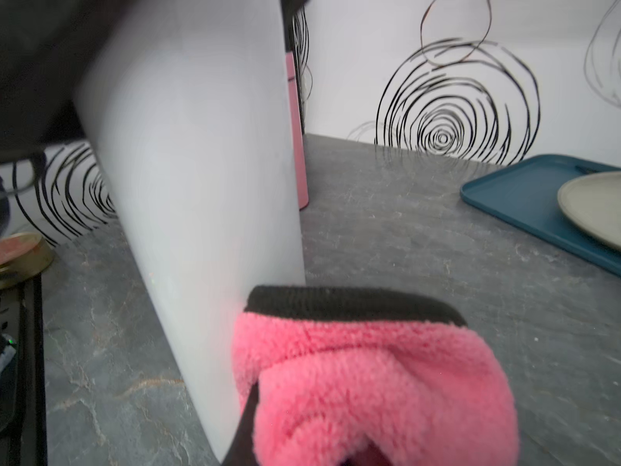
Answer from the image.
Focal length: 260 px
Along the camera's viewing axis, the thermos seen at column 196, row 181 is 70 mm out.
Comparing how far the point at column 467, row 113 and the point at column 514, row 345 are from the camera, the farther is the point at column 467, row 113.
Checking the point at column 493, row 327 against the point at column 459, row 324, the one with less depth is the point at column 459, row 324.
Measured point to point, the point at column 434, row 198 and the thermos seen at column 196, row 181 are 445 mm apart.
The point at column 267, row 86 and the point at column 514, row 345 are 290 mm apart.
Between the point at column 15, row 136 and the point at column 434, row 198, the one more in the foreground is the point at column 15, row 136.
